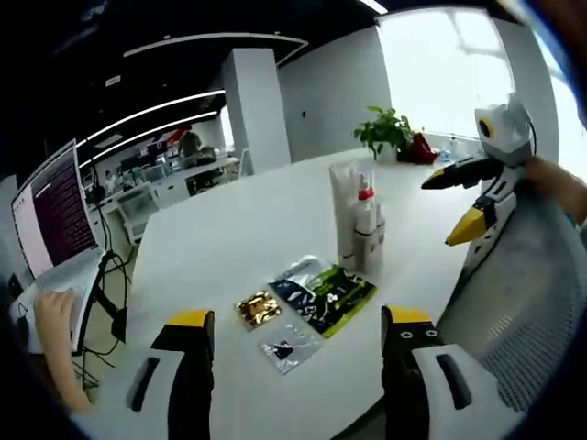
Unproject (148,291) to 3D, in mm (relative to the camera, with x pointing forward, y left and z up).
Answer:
(326, 345, -167)

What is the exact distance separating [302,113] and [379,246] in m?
3.562

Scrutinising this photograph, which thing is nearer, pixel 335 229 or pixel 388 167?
pixel 335 229

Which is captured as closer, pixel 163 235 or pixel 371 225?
pixel 371 225

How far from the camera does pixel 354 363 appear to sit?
179 millimetres

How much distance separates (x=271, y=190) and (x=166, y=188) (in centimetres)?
175.3

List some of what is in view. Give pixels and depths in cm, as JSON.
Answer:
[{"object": "white table", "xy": [219, 238], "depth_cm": 51.0}, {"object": "white pump bottle", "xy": [368, 230], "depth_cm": 27.8}, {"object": "tall white tube", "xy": [344, 215], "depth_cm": 28.5}, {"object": "potted plant", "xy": [385, 133], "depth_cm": 94.8}]

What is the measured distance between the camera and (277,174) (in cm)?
110.0

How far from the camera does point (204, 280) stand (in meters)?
0.356

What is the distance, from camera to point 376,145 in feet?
3.348

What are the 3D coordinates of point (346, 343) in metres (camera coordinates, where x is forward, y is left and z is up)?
(0.208, -0.062, -0.159)

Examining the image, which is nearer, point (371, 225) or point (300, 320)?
point (300, 320)

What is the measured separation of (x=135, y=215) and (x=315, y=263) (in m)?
1.962

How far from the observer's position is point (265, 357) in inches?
8.03

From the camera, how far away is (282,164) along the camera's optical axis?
10.360 ft

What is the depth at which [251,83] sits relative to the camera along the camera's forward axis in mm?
2382

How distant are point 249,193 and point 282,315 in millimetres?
657

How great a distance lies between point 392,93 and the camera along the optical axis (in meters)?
1.940
